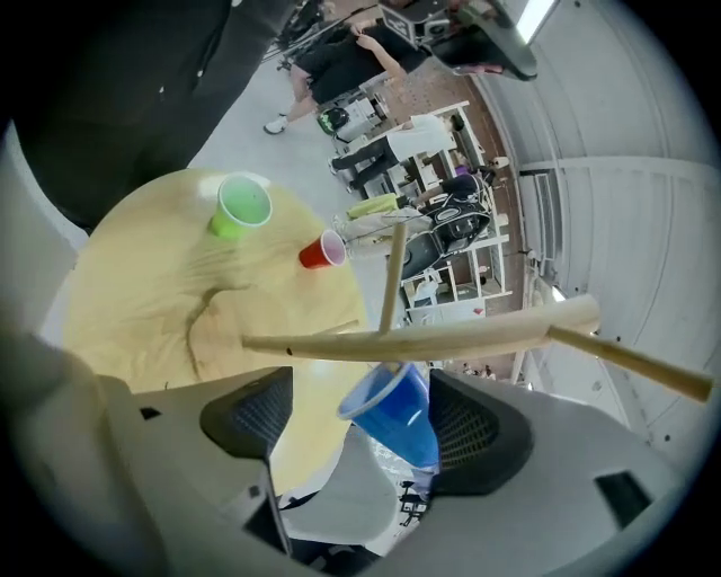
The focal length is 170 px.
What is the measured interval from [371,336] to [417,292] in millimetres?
3219

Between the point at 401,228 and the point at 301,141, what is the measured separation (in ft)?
7.64

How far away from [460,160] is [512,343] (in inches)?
114.30

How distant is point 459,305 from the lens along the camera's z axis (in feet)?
9.88

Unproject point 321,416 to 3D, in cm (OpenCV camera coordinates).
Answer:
(-7.9, 27.9, 31.0)

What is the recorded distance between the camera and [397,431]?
0.337 feet

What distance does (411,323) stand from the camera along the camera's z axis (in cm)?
351.4

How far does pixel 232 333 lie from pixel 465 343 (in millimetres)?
277

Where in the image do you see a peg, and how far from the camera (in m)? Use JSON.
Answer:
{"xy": [473, 328], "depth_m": 0.100}

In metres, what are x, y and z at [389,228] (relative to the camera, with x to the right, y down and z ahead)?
(0.267, -0.507, 1.428)

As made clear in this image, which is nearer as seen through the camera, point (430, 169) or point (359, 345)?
point (359, 345)

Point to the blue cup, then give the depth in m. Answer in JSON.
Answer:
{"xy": [394, 413], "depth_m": 0.102}

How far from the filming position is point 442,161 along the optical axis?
232.9cm

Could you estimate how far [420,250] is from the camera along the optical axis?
1286 millimetres

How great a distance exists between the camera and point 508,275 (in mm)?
2921

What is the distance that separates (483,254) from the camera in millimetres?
2926

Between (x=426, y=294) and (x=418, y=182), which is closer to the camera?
(x=418, y=182)

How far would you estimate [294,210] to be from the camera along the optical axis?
0.36m

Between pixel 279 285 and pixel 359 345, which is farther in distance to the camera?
pixel 279 285
